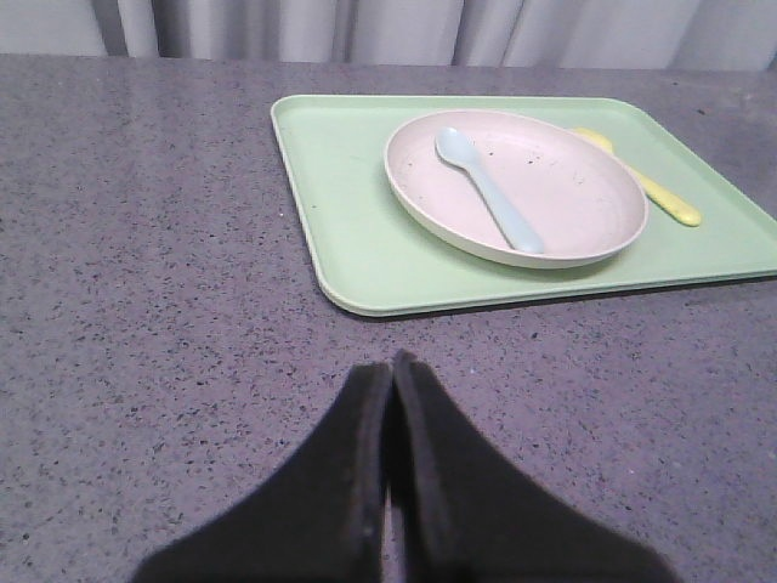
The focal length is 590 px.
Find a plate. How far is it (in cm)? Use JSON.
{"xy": [576, 193], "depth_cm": 48.5}
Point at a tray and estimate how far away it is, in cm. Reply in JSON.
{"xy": [379, 264], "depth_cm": 39.0}
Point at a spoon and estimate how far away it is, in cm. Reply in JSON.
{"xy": [457, 151], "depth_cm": 49.4}
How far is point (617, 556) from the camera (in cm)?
6.1
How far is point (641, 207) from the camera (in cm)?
43.8
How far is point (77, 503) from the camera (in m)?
0.249
